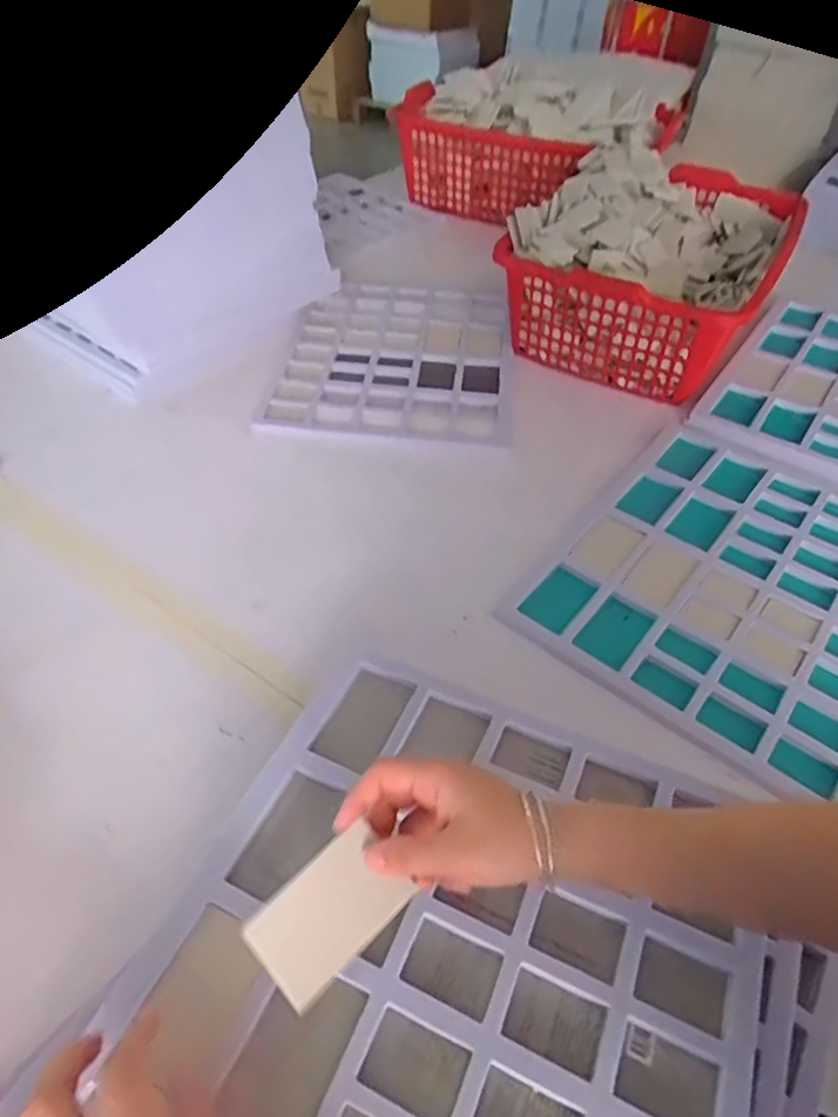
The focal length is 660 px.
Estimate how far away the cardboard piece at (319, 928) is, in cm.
37.9
